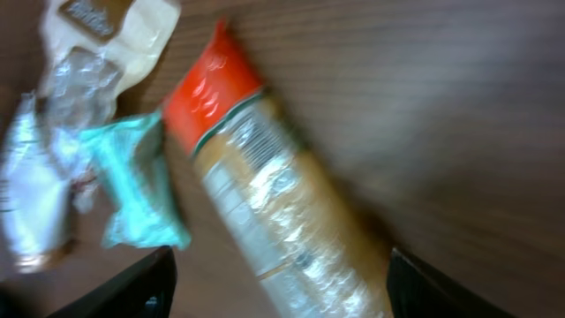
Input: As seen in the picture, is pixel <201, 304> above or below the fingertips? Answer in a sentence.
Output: Pixel <201, 304> appears below the fingertips in the picture.
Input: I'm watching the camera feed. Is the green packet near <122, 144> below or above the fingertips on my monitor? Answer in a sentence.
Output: In the frame, the green packet near <122, 144> is above the fingertips.
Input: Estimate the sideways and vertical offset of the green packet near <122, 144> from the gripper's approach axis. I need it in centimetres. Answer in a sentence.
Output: The alignment correction needed for the green packet near <122, 144> in the tool frame is 14.0 centimetres to the left and 2.2 centimetres down.
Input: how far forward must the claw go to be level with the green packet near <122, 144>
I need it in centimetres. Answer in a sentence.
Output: Measured along the approach axis, the fingertips are short of the green packet near <122, 144> by 16.0 centimetres.
